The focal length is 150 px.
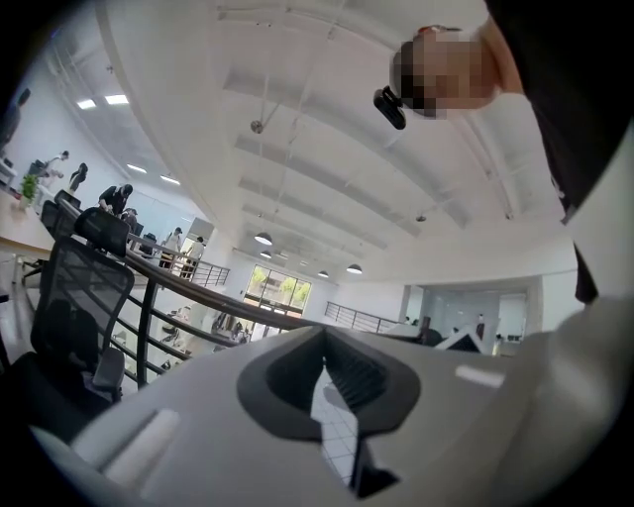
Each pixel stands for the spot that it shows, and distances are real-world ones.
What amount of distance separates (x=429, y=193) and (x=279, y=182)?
11.944 ft

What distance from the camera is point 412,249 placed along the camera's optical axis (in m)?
4.544

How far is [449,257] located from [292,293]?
6.620 meters

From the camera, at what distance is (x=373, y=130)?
6.111 ft

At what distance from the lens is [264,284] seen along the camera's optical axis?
698.7 centimetres

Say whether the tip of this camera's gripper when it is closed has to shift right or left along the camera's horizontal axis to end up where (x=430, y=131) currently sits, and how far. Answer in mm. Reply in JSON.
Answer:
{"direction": "right", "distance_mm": 1594}

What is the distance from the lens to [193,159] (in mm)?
1925

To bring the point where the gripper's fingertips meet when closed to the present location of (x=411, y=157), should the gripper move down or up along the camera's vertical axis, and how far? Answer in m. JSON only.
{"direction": "up", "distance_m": 1.690}

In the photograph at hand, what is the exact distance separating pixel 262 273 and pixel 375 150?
6.764 meters

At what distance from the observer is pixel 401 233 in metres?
4.459

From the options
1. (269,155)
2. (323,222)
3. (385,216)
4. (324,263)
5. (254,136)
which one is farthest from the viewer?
(324,263)

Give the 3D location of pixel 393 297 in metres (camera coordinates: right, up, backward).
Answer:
(2.478, -1.499, -4.623)

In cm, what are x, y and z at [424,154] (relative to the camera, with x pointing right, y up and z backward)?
(172.6, 162.9, -190.9)

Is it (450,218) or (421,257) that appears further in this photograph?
(421,257)

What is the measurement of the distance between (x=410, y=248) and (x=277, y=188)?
4.680m

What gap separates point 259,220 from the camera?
5768 millimetres

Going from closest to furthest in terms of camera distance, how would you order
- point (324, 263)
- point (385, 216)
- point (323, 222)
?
point (385, 216)
point (323, 222)
point (324, 263)

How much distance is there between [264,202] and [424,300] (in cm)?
659.0

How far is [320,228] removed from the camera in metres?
5.482

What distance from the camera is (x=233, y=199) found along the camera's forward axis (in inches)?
169.29

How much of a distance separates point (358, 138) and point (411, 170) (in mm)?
1146

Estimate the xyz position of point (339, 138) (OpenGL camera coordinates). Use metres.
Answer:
(0.336, 2.017, -2.225)

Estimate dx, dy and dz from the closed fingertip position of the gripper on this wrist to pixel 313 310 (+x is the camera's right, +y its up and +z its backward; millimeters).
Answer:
(-335, -2838, -7120)

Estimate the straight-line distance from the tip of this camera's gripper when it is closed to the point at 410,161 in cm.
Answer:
306.9

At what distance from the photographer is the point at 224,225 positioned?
4446 mm

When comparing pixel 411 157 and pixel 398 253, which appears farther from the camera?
pixel 398 253
